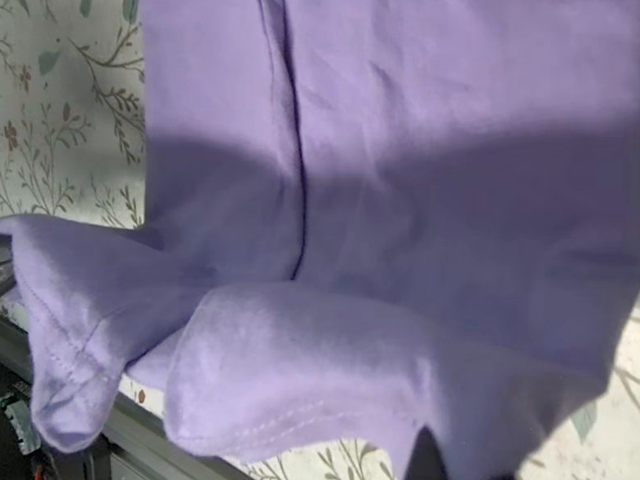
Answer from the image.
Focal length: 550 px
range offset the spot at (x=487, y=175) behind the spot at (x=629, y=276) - 0.9 in
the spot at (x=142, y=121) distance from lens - 11.8 in
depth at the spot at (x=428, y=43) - 6.3 in
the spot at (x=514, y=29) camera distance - 5.5 in
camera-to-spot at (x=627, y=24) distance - 4.7 in
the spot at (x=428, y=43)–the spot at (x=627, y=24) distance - 2.4 in
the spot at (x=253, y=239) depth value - 9.1 in
